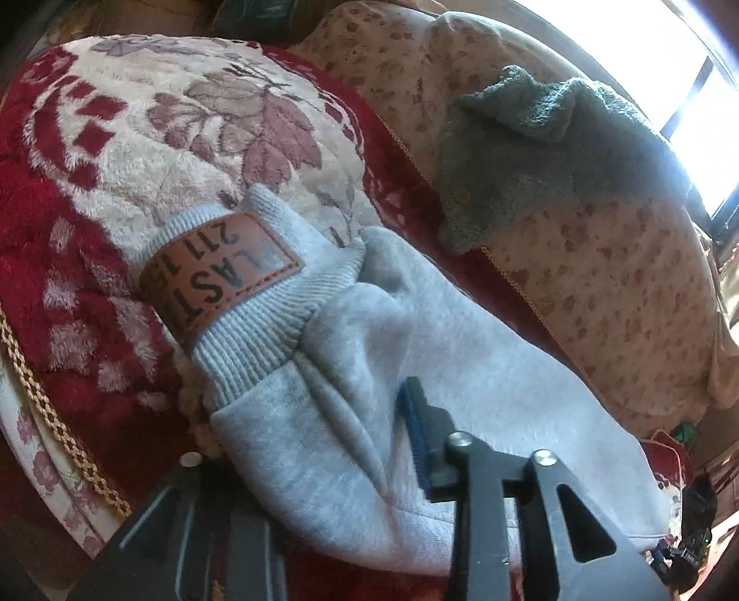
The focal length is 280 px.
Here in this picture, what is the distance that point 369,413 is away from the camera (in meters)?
0.086

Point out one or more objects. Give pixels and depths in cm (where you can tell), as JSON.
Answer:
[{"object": "grey-green towel", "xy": [530, 153], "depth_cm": 35.2}, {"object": "red-and-cream floral blanket", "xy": [138, 138]}, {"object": "spotted cream quilt", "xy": [600, 287], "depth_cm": 40.9}, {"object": "brown leather label", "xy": [221, 273], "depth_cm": 8.4}]

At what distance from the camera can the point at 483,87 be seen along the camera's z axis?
367 millimetres

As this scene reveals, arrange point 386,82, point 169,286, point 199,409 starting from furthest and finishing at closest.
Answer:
point 386,82
point 199,409
point 169,286

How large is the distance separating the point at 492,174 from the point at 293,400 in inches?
16.84

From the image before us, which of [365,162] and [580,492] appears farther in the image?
[365,162]

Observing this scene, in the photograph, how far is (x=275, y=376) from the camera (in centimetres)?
8.2

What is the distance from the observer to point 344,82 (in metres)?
0.399

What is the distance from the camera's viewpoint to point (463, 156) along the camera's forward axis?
377 millimetres

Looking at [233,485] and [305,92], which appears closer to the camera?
[233,485]

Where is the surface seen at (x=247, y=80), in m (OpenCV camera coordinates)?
(-0.116, -0.222, 0.187)

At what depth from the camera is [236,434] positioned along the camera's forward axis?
6.8cm

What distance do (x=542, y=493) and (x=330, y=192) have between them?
297mm

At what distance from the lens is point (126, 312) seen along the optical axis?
0.363 feet

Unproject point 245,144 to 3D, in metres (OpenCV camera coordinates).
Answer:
(-0.094, -0.128, 0.175)

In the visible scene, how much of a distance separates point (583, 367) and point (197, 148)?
65.1 centimetres

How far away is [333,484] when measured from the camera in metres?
0.071

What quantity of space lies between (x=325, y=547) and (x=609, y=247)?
0.617 meters
